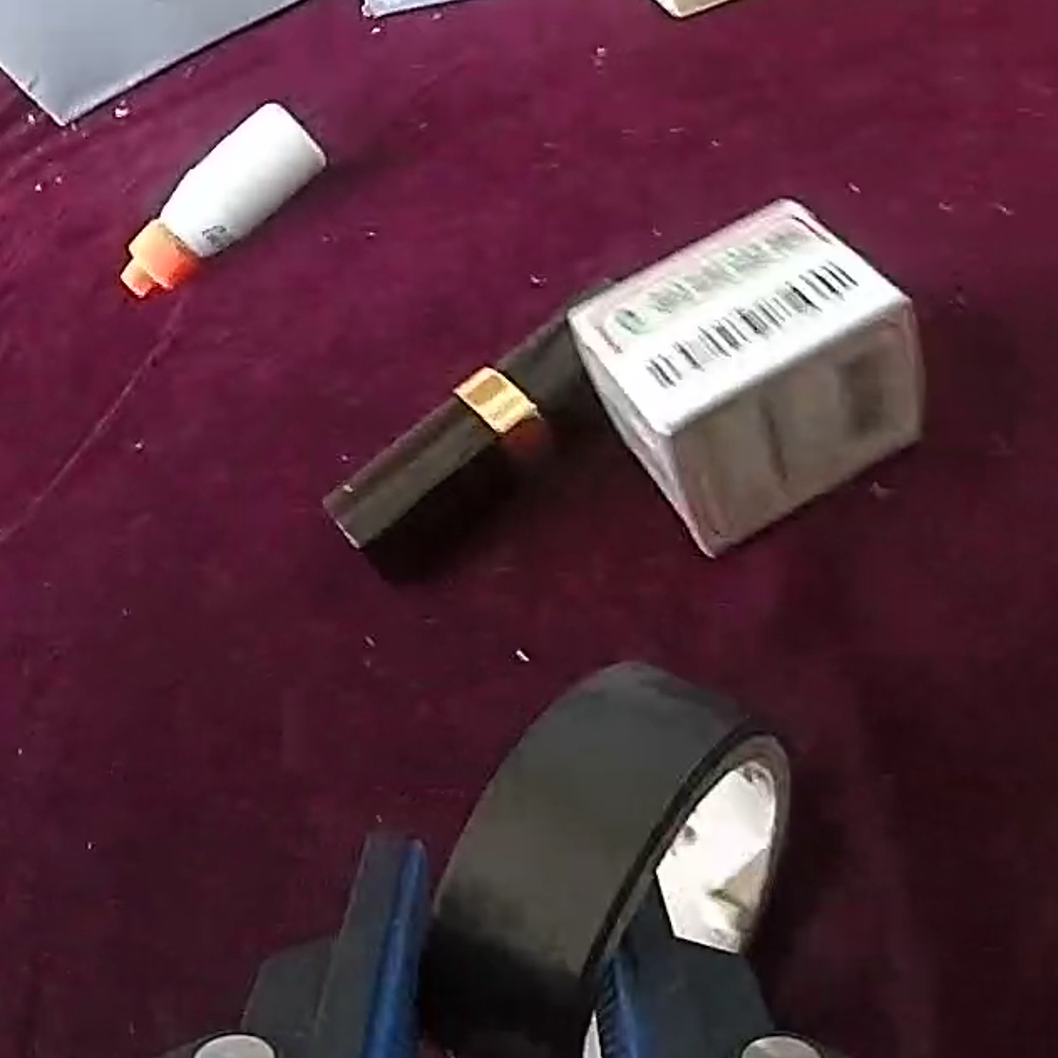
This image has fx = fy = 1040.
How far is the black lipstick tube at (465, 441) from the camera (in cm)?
20.0
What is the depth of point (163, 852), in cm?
19.0
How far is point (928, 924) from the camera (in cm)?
13.1
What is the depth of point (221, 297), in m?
0.283
